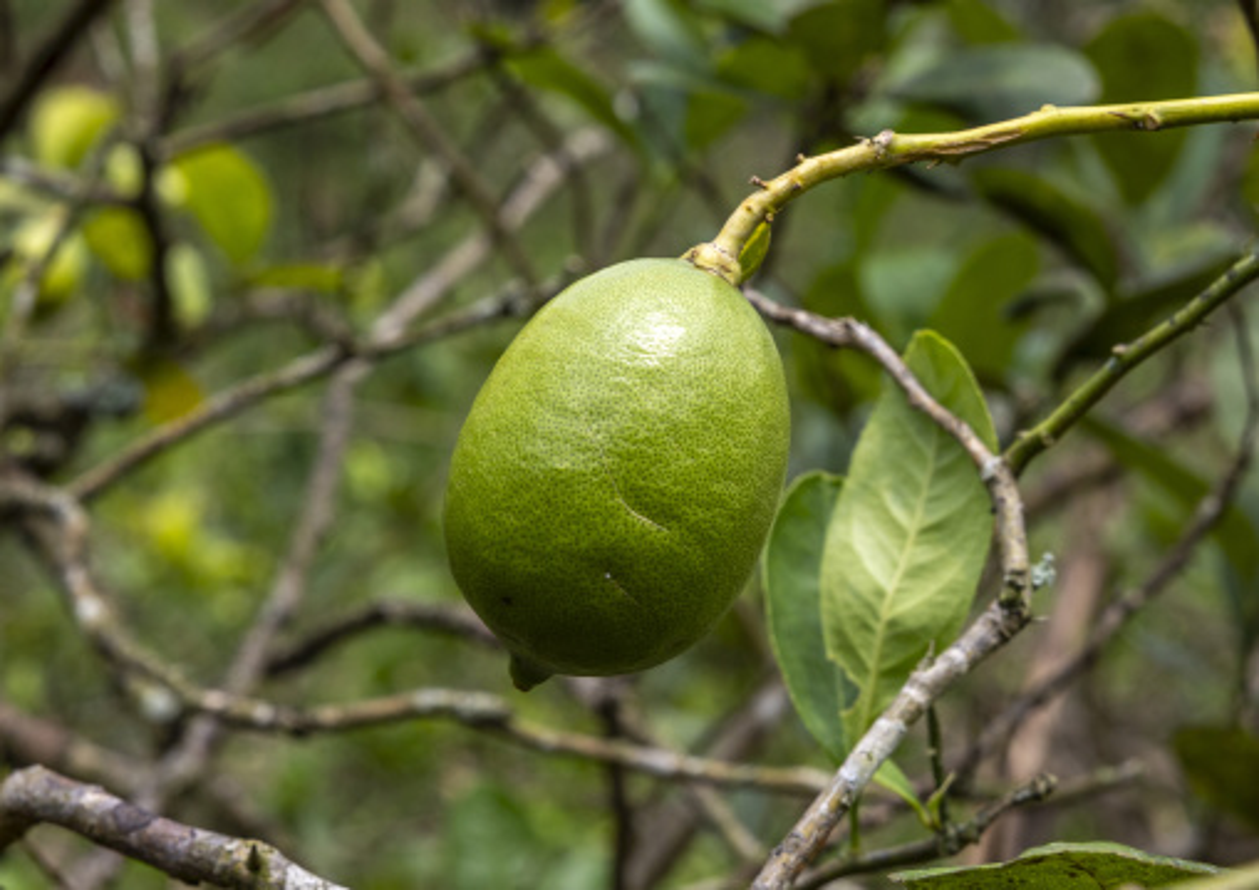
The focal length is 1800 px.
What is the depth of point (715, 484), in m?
0.337
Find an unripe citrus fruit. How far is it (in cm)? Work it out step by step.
Location: (620, 469)
Edge pixels: (526, 687), (700, 271)
Apparent size = √((700 - 526)² + (687 - 271)²) = 451 px
Physical size ≈ 8.4 cm
Depth = focal length · physical size / apparent size = 1800 · 8.4 / 451 = 33.5 cm
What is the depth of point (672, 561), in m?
0.334
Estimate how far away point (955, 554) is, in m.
0.369
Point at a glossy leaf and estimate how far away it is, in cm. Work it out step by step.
Location: (905, 531)
Edge pixels: (861, 730), (945, 343)
Apparent size = √((945 - 861)² + (730 - 343)²) = 396 px
Physical size ≈ 8.1 cm
Depth = focal length · physical size / apparent size = 1800 · 8.1 / 396 = 36.8 cm
